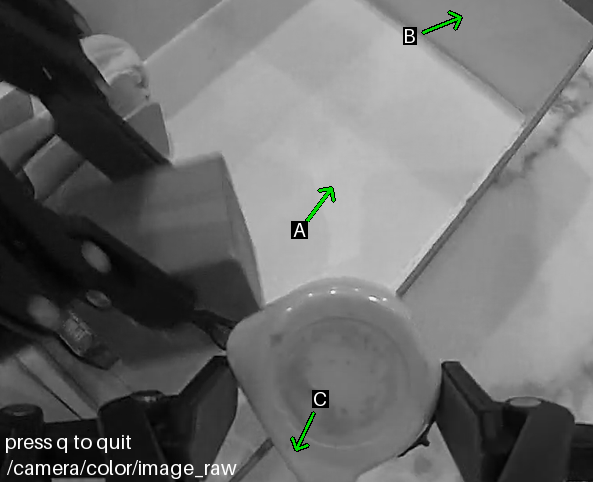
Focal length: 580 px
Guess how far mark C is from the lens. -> ~4.9 inches.
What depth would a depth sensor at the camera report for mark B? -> ~12.5 inches.
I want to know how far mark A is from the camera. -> ~12.3 inches.
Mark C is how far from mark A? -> ~8.0 inches.
